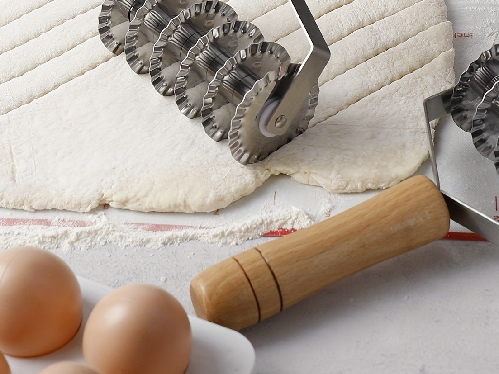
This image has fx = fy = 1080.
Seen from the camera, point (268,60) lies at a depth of 0.523 m.
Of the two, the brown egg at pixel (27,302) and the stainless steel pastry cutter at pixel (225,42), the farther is the stainless steel pastry cutter.
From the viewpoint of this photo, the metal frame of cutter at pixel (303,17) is 0.509 m away.
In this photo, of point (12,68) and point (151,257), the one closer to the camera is point (151,257).
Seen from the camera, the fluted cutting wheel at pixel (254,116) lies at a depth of 0.511 m.
